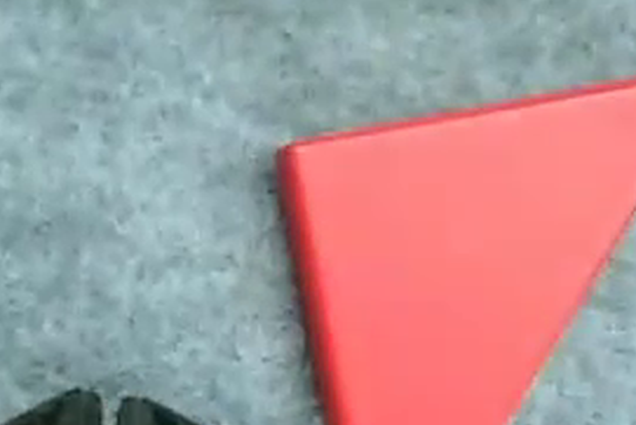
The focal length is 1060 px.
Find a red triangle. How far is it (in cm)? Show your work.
Position in the image: (456, 233)
Opposite edges: (280, 155), (564, 325)
Size in the image = √((564 − 280)² + (325 − 155)²) = 331 px
Real size ≈ 5.1 cm
Depth = focal length × real size ÷ size in the image = 1060 × 5.1 ÷ 331 = 16.3 cm
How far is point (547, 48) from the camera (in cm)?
16.2
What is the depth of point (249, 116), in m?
0.16
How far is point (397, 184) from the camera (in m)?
0.15
